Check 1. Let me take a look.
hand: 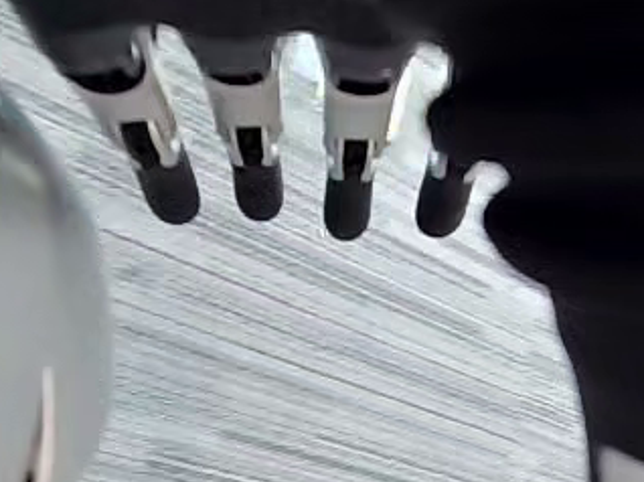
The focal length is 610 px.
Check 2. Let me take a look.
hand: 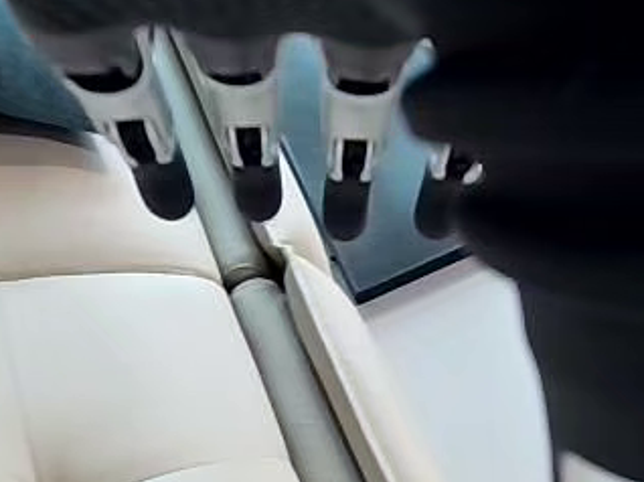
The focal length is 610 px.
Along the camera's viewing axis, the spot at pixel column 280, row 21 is 7.6 cm out.
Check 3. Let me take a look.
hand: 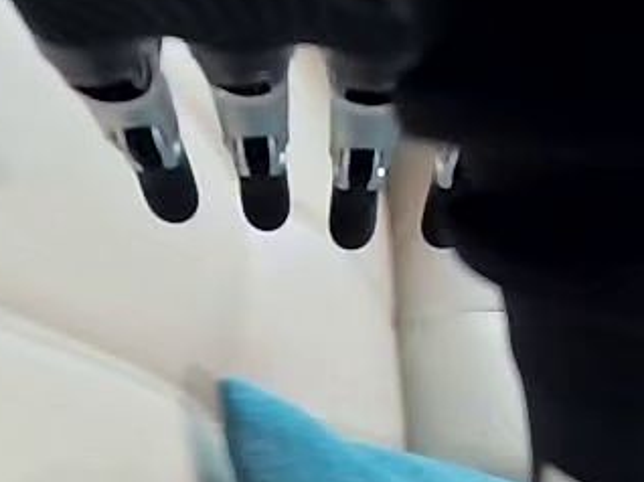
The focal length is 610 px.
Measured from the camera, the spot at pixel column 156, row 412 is 32.2 cm away.
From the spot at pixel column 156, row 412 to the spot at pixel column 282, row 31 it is 28.8 cm.
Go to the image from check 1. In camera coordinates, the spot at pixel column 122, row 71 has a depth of 12.4 cm.
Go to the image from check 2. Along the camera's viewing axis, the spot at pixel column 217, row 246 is 70.9 cm out.
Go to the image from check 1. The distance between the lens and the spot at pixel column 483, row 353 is 82.2 cm.
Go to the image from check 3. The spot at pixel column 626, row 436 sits 5.9 cm from the camera.
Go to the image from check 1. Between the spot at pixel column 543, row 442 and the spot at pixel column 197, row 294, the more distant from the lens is the spot at pixel column 543, row 442.
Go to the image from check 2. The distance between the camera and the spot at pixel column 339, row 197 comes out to 19.5 cm.
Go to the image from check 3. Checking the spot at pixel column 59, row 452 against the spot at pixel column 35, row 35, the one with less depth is the spot at pixel column 35, row 35.
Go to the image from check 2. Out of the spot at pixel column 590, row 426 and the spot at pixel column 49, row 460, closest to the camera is the spot at pixel column 590, row 426.
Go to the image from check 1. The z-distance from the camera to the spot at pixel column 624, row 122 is 6.4 cm.
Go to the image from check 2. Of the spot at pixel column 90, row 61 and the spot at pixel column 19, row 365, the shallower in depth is the spot at pixel column 90, row 61.
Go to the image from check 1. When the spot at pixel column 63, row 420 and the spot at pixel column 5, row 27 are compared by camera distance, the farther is the spot at pixel column 5, row 27.
